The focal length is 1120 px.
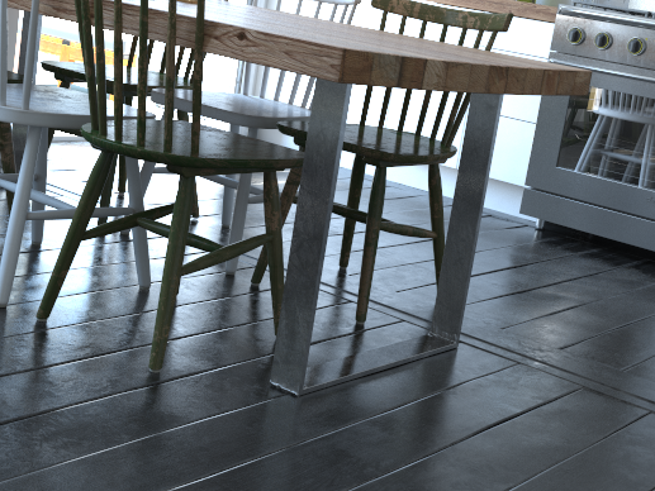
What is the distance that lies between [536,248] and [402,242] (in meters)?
0.56

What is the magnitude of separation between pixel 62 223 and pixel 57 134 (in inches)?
57.7

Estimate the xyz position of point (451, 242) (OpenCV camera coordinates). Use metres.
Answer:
(0.31, -0.01, 2.73)

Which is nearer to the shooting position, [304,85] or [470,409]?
[470,409]

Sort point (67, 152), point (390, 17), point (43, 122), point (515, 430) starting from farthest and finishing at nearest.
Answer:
point (390, 17), point (67, 152), point (43, 122), point (515, 430)

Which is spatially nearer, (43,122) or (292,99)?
(43,122)

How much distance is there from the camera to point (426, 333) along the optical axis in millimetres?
2834

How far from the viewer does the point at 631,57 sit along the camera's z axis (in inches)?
159

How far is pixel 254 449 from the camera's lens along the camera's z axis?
2.00 metres

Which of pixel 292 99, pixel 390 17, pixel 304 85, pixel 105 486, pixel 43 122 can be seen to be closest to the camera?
pixel 105 486

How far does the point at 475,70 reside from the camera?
2304 millimetres

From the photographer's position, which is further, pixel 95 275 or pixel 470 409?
pixel 95 275

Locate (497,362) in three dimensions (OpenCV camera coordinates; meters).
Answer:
(0.41, 0.28, 2.69)

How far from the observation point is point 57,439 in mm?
1943

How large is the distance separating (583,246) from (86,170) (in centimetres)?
190

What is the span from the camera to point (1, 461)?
6.02ft

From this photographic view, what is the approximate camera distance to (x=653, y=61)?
157 inches

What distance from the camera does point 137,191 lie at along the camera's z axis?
9.08 ft

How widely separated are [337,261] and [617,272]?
1.09 meters

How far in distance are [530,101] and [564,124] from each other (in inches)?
11.2

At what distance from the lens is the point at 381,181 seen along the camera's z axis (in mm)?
2810

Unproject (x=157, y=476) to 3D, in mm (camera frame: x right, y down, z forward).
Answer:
(-274, 374, 1852)

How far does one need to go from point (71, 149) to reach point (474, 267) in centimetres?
184
